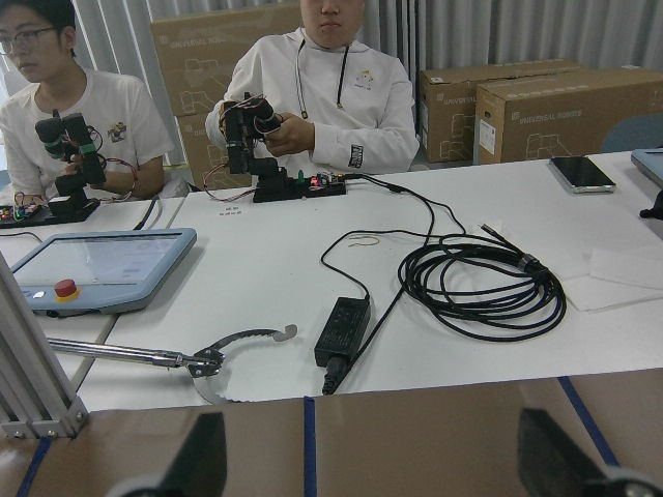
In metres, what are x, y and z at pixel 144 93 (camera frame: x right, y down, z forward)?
(-0.546, -0.430, 1.354)

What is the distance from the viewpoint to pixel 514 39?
9.654ft

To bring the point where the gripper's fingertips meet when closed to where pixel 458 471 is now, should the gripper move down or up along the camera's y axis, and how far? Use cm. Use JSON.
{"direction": "down", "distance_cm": 11.8}

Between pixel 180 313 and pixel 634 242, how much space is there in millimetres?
710

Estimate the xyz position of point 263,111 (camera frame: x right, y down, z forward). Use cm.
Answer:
(-15.5, -28.3, 101.0)

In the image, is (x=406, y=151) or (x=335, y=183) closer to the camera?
(x=335, y=183)

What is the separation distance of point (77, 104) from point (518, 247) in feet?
3.77

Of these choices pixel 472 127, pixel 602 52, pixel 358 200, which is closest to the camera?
pixel 358 200

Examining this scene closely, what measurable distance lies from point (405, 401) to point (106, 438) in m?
0.27

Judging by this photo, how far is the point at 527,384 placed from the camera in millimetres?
442

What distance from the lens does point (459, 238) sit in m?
0.81

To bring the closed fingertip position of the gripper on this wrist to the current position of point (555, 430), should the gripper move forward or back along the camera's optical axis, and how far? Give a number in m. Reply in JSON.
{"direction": "back", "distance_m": 0.030}

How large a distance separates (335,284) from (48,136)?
2.261 feet

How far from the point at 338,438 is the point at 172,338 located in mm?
339

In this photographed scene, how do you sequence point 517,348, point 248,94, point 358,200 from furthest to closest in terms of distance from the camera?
point 248,94, point 358,200, point 517,348

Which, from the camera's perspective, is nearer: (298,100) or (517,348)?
(517,348)

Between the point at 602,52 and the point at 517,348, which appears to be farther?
the point at 602,52

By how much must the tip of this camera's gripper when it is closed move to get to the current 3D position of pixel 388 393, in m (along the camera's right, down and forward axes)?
(0.037, 0.079, 0.288)

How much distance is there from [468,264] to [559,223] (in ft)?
0.68

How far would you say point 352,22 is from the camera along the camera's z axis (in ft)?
4.10

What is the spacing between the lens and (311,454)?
402mm

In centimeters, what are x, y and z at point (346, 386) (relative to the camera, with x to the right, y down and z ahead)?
(1.1, 16.5, 55.9)

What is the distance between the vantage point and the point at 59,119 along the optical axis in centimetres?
98.4

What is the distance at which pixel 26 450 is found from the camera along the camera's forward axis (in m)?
0.42

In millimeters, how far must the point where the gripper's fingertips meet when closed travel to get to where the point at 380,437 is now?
272

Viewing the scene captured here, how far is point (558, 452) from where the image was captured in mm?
119

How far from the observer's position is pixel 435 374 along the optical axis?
1.852 ft
